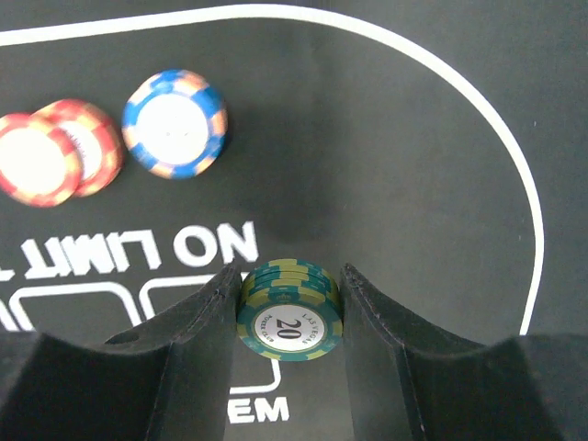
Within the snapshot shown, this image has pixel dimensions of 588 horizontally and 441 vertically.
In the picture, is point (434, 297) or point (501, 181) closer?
point (501, 181)

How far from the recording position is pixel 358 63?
150 millimetres

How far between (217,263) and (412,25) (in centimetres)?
14.4

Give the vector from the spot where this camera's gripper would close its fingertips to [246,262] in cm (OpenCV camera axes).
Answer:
(-2.4, 0.1, 4.5)

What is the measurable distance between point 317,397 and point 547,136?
8.02 inches

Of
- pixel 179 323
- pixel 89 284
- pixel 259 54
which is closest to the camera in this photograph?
pixel 179 323

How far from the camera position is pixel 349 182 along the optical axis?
0.569 feet

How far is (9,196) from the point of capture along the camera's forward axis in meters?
0.178

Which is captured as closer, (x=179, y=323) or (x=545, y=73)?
(x=179, y=323)

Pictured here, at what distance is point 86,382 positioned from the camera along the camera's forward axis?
44 millimetres

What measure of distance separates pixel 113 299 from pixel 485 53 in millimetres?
224

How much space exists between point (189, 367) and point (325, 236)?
4.80 inches

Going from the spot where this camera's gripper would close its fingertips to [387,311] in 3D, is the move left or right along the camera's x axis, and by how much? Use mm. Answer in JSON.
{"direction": "right", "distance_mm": 26}

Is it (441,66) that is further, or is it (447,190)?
(447,190)

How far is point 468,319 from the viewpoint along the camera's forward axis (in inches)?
8.33

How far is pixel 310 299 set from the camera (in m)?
0.125

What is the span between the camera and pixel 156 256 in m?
0.193

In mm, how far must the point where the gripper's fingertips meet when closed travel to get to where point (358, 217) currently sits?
53

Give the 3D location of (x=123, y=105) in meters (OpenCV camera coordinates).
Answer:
(-0.075, -0.053, 0.158)

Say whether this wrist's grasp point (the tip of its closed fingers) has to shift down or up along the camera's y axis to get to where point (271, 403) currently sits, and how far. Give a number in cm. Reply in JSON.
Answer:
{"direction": "down", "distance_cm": 10.4}

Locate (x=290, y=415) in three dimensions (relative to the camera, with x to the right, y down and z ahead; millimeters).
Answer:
(-3, 135, 253)

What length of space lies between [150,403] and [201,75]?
13.3 cm

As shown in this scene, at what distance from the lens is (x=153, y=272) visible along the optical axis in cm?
19.8

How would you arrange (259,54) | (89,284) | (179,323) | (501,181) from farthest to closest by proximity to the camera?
(89,284) > (501,181) > (259,54) > (179,323)

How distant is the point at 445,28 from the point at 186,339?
149mm

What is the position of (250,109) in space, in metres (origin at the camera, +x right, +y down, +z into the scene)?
(-0.019, -0.050, 0.159)

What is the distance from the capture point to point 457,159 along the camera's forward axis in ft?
0.550
